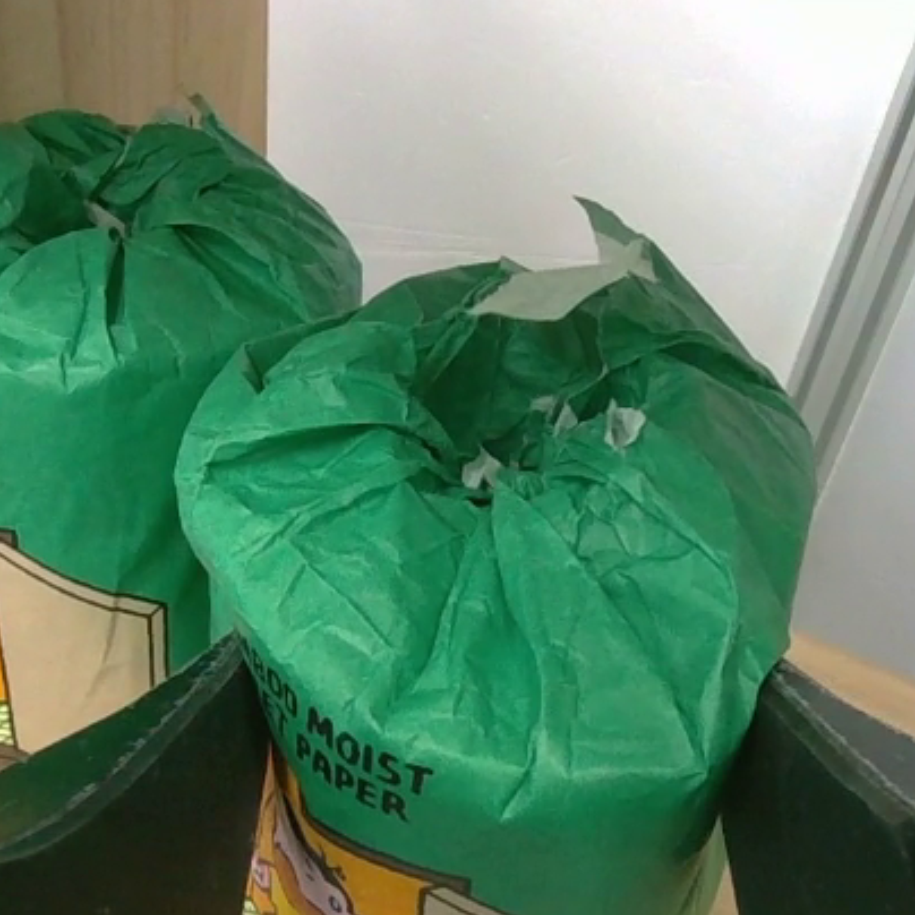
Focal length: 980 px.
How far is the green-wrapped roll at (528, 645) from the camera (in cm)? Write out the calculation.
True span ~ 6.9 cm
Edge pixels: (257, 681), (792, 612)
Span in pixels = sqrt((792 - 257)**2 + (681 - 612)**2) = 539 px
Distance from the camera = focal length * true span / span in pixels = 980 * 6.9 / 539 = 12.5 cm
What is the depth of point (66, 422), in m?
0.16
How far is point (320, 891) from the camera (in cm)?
13.6
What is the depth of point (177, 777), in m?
0.10
